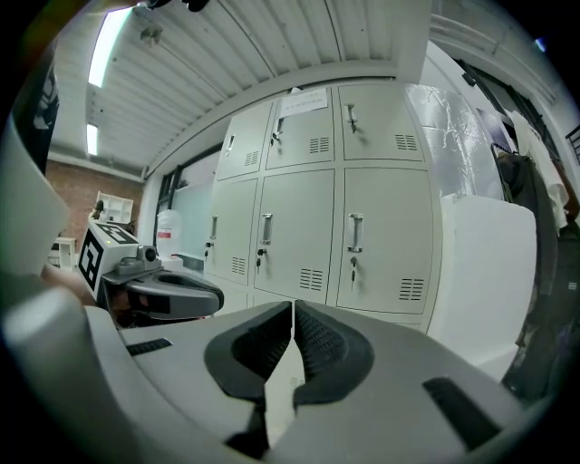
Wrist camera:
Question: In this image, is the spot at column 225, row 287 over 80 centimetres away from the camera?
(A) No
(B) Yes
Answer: (A) No

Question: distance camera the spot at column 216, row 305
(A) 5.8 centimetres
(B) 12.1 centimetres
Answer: (B) 12.1 centimetres

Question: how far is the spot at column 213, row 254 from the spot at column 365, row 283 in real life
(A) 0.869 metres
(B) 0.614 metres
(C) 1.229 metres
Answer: (B) 0.614 metres

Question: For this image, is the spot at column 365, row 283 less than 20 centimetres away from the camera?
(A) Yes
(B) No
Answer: (B) No

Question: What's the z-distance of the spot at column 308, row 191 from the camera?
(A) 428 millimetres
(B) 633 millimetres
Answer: (A) 428 millimetres

